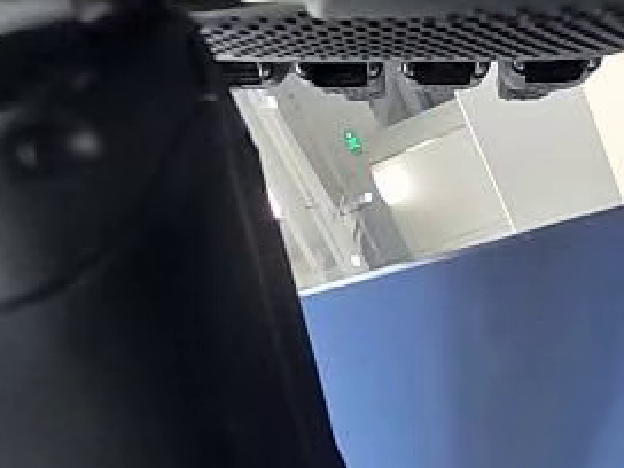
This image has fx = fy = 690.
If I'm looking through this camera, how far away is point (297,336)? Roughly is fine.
It's about 3 in away.
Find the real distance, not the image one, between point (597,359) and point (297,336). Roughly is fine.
Roughly 5 in.
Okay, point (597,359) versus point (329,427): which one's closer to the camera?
Point (329,427) is in front.
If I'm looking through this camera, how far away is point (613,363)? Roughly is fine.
About 7 in from the camera.
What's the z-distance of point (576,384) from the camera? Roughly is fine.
Point (576,384) sits about 7 in away.
